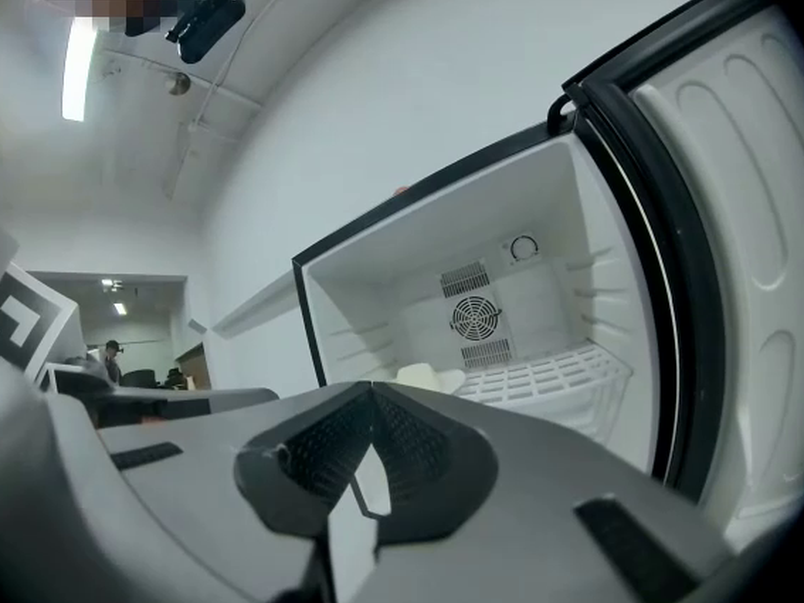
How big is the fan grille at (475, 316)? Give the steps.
Physical size: about 8.0 cm
Edges: (460, 335), (489, 301)
Size in pixels = sqrt((489 - 460)^2 + (335 - 301)^2) = 45 px
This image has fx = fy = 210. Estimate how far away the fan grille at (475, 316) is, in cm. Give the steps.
Depth = focal length * physical size / size in pixels = 210 * 8.0 / 45 = 37.3 cm
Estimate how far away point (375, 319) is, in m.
0.414
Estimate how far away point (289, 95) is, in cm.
116.7
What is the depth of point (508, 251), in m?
0.340
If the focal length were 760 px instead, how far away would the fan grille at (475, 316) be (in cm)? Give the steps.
Depth = focal length * physical size / size in pixels = 760 * 8.0 / 45 = 135.1 cm
